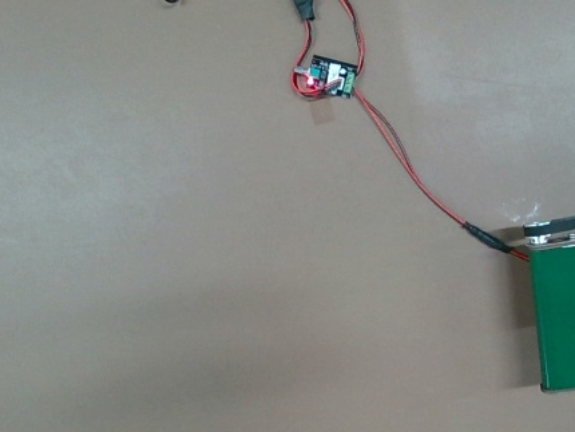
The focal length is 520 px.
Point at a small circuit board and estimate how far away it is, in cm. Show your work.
Pixel: (324, 72)
Edges: (305, 70), (353, 82)
Apparent size = sqrt((353 - 305)^2 + (82 - 70)^2) = 49 px
Real size ≈ 5.2 cm
Distance from the camera = focal length * real size / apparent size = 520 * 5.2 / 49 = 55.2 cm
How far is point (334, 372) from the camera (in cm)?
61.4
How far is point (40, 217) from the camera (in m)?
0.591
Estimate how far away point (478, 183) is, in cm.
57.5
